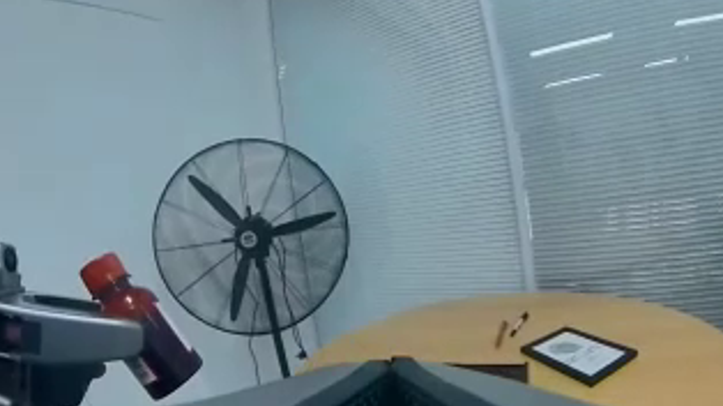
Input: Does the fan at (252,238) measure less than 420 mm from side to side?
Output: nope
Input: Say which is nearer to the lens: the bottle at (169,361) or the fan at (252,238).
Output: the bottle
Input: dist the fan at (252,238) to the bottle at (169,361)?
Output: ~1111 mm
